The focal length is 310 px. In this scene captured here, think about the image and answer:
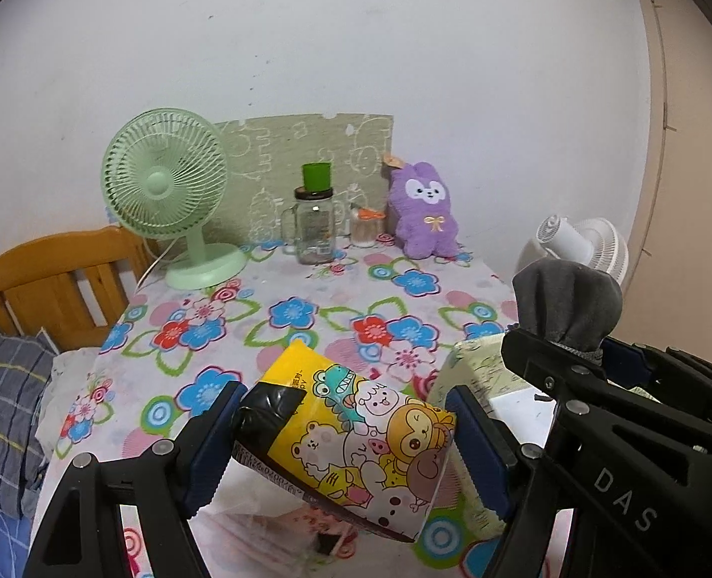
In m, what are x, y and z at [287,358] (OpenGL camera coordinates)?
(-0.025, -0.025, -0.109)

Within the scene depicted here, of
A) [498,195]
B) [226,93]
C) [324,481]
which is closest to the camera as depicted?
[324,481]

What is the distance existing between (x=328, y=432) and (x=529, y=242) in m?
0.947

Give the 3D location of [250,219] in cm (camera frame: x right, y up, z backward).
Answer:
(-23.5, 15.8, -65.4)

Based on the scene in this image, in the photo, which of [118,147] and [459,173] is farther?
[459,173]

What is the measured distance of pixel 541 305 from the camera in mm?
118

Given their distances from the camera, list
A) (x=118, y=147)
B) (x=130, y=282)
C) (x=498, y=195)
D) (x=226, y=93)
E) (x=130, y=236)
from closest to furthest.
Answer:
(x=118, y=147), (x=226, y=93), (x=130, y=236), (x=130, y=282), (x=498, y=195)

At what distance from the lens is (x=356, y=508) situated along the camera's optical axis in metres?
0.077

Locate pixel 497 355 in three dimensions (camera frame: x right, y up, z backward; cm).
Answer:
(13.2, -6.1, -26.3)

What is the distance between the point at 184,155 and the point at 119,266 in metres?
0.448

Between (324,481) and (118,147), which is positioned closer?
(324,481)

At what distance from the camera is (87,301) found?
0.619 meters

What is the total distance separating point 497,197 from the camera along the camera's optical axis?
743mm

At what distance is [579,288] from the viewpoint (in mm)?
104

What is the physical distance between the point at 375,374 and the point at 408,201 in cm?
38.7

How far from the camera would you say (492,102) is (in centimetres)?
60.5

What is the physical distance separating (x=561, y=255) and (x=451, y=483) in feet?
2.262

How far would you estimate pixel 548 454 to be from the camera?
6.1 cm

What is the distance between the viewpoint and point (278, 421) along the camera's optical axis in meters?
0.091

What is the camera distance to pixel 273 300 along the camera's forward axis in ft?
1.570

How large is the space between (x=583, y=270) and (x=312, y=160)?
2.000 feet

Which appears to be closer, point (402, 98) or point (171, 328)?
point (171, 328)

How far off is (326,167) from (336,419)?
0.494m
